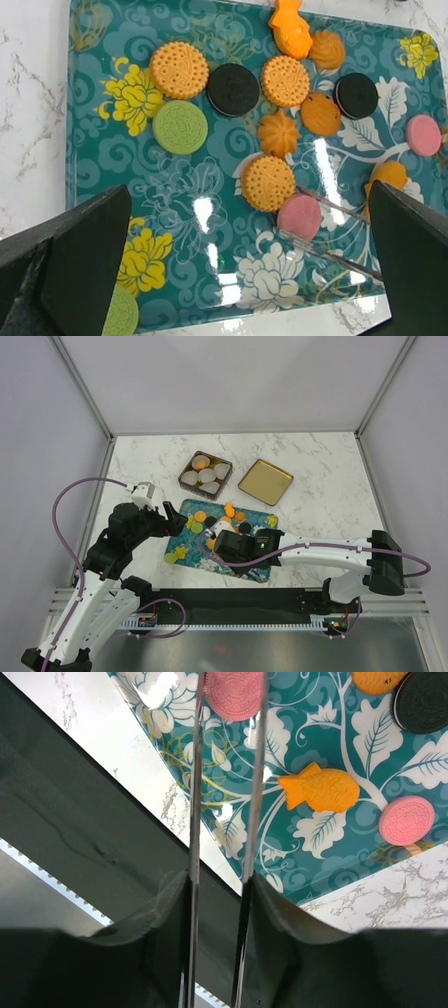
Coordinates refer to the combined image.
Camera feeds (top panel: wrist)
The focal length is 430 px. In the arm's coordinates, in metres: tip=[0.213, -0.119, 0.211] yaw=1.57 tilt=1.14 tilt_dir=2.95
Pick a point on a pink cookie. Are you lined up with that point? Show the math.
Pink cookie: pixel (302, 215)
Where the gripper would land if it went straight down: (152, 217)
Error right in the picture: about 0.124 m
Error up in the picture: about 0.003 m
Picture right, in the arm's axes = (cos(yaw), sin(yaw)) = (cos(1.57), sin(1.57)) = (0.001, 1.000)
Picture up, in the arm's axes = (-sin(yaw), cos(yaw)) = (-1.000, 0.001)
Move = error right * picture right + error up * picture up = 0.124 * (0.001, 1.000) + 0.003 * (-1.000, 0.001) = (-0.003, 0.124) m
Goal = tip + move = (0.213, -0.119) + (-0.003, 0.124) = (0.210, 0.005) m
Distance to move = sqrt((-0.003)^2 + 0.124^2) = 0.124 m
Lined up (within 0.02 m)? 0.124 >= 0.02, so no
